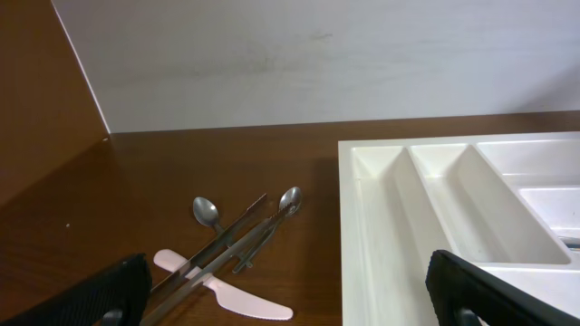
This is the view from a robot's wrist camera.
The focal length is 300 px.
What's the distance between the surface at (234, 277) and the surface at (382, 177)?
24.1 centimetres
Going by depth from the camera, is the surface at (242, 148) the nearer one relative to the surface at (234, 277)? Yes or no?
no
Depth comparison between the surface at (445, 178) and the surface at (130, 83): which is farther?
the surface at (130, 83)
The surface at (386, 80) or the surface at (318, 259), farther from camera?
the surface at (386, 80)
From the camera, how far is the surface at (382, 177)?
41.5 centimetres
